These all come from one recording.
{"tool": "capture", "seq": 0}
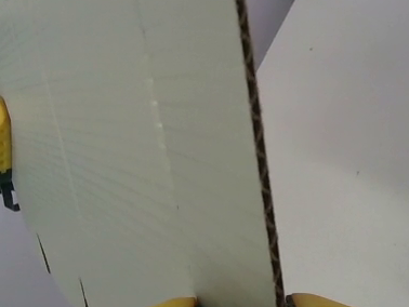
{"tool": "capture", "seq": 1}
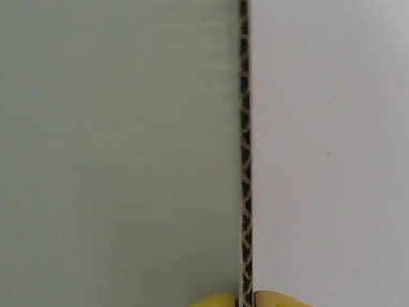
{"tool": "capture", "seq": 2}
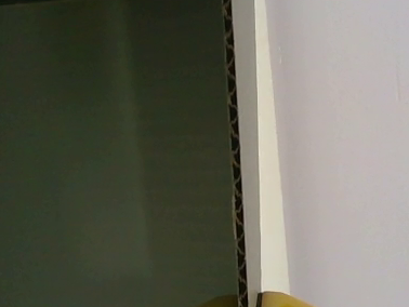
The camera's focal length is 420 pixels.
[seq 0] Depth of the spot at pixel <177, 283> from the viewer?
9.8cm
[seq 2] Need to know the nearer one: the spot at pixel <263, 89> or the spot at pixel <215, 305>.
the spot at pixel <215, 305>
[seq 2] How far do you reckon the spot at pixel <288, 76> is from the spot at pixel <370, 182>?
14.1cm
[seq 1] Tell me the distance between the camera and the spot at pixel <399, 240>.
28.6cm
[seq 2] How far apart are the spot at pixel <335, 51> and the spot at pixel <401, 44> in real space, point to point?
6.3cm
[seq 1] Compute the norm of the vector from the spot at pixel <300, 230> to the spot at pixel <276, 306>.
19.3cm
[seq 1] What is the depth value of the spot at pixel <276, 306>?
8.3cm
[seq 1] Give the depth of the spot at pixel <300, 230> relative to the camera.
26.9cm
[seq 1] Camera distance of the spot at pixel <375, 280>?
27.4cm
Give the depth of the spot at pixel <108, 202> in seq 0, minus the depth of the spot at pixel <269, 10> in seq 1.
-17.8cm
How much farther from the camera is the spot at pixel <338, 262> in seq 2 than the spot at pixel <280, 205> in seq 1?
17.8cm
